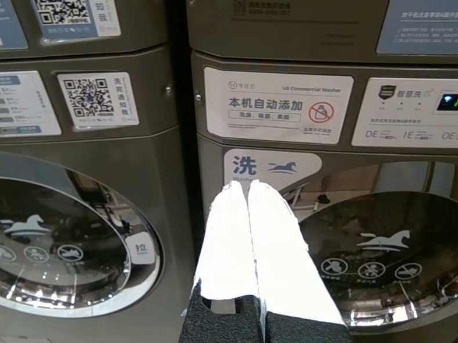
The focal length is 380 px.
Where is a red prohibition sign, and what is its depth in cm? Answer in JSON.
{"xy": [320, 111], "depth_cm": 52.6}
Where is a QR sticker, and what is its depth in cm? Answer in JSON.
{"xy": [98, 92], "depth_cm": 54.9}
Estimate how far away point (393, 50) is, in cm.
45.6
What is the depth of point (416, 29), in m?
0.437
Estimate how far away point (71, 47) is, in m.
0.497
